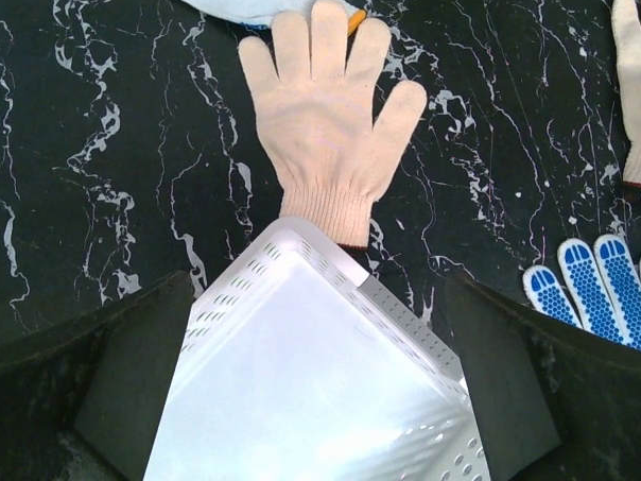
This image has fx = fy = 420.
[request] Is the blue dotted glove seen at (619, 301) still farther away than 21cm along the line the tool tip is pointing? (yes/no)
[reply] No.
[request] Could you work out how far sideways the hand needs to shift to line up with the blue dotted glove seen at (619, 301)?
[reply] Should be 236mm right.
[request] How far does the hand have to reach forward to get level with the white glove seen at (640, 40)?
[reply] About 279mm, forward only.
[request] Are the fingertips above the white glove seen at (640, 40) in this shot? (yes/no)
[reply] No.
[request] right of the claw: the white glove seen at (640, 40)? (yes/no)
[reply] Yes.
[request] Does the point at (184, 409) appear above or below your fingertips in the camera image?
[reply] The point at (184, 409) appears below the fingertips in the camera image.
